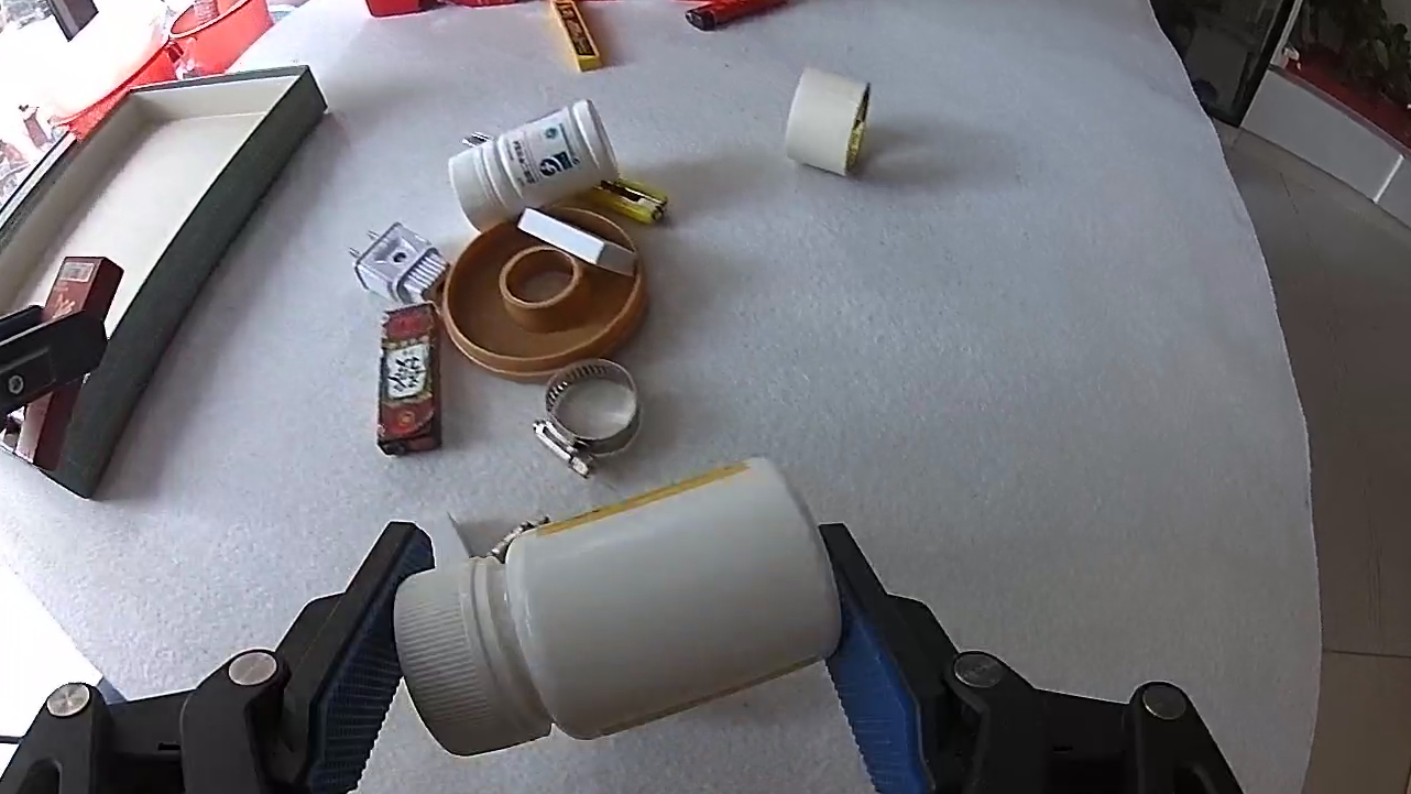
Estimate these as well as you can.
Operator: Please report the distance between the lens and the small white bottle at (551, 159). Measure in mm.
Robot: 280
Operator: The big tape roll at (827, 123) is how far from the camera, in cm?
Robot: 28.5
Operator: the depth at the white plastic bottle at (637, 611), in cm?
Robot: 8.6
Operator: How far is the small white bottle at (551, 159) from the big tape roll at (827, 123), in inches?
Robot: 4.9
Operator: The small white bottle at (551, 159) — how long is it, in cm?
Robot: 7.0
